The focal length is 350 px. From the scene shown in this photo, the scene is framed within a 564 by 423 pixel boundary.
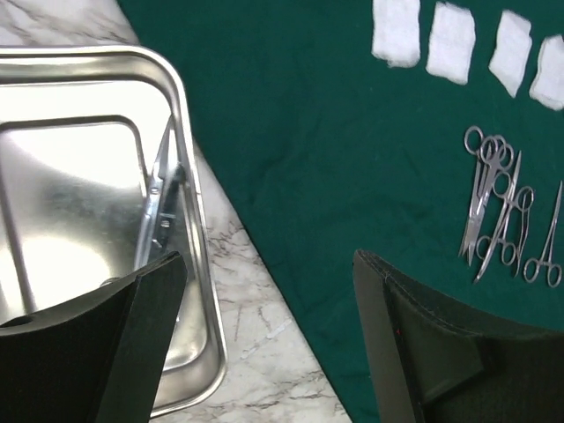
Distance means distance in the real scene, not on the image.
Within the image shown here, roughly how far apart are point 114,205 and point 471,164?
339 millimetres

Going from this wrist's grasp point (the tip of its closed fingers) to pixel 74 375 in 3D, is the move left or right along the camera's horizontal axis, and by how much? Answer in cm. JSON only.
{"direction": "left", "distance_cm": 3.6}

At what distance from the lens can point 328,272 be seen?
0.310m

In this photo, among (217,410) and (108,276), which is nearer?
(108,276)

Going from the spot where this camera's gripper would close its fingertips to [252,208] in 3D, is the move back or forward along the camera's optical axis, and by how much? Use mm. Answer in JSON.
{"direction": "forward", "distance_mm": 131}

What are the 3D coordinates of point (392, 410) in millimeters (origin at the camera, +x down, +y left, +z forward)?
(56, -31, 99)

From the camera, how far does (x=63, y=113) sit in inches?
9.19

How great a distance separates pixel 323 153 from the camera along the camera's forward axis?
0.980 ft

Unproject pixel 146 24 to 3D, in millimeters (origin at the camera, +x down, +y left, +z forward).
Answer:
(-135, 98, 241)

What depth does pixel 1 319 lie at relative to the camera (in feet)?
0.764

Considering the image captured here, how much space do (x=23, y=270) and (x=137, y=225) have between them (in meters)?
0.079

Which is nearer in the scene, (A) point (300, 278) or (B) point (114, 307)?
(B) point (114, 307)

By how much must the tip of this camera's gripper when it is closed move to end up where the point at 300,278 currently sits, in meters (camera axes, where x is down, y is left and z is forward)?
(0.035, -0.021, 0.152)

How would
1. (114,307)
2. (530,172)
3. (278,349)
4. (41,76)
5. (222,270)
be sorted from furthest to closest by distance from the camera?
(530,172)
(278,349)
(222,270)
(41,76)
(114,307)

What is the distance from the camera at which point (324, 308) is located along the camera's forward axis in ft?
1.025

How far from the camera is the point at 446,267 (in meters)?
0.358

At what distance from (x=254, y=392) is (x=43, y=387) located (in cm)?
26.9

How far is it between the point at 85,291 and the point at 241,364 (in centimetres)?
13.6

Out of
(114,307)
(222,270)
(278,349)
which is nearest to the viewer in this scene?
(114,307)

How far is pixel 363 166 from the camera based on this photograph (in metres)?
0.313

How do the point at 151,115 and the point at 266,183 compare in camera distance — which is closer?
the point at 151,115

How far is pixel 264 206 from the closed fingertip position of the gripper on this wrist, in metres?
0.138

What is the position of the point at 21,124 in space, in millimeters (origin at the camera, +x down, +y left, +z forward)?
(-61, 175, 227)

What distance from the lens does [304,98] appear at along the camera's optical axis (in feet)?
0.946

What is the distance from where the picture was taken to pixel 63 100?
0.233m

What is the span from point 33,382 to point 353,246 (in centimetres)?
27.9

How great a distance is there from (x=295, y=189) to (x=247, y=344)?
0.451ft
